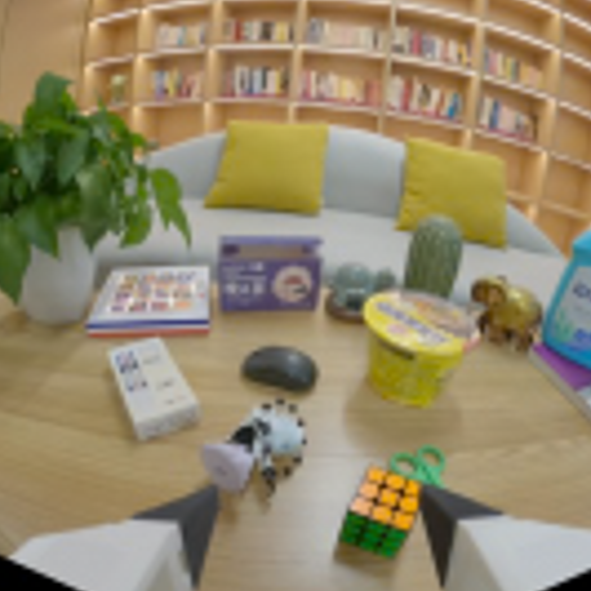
Point to the bookshelf.
(348, 28)
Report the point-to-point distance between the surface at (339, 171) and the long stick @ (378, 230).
This image doesn't seem to have a long stick in it.
The surface at (531, 224) vs the potted plant @ (37, 206), which is nearer the lens?
The potted plant @ (37, 206).
How far does the white box @ (153, 388) lie from the point of view of this shot?
41.0 cm.
Find the purple box. Give the pixel, then the depth in cm.
(268, 273), 60.3 cm
